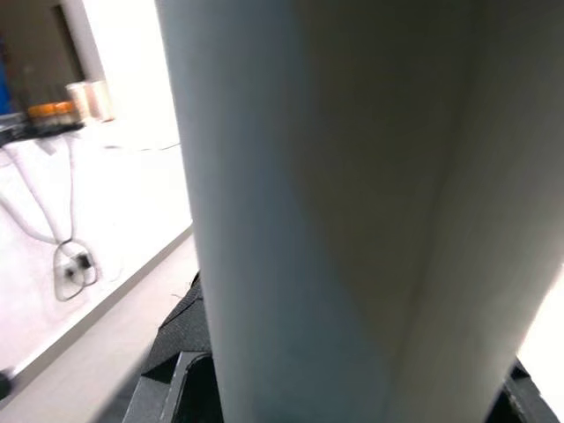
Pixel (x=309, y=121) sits 4.1 centimetres from the camera.
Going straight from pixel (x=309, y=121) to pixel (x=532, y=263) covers 3.6 centimetres.
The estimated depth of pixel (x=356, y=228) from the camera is 4.4 centimetres.
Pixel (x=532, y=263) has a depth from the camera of 4.8 centimetres.
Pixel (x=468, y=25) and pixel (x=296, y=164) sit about 2.3 centimetres from each other.
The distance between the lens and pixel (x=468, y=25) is 3.8 centimetres.
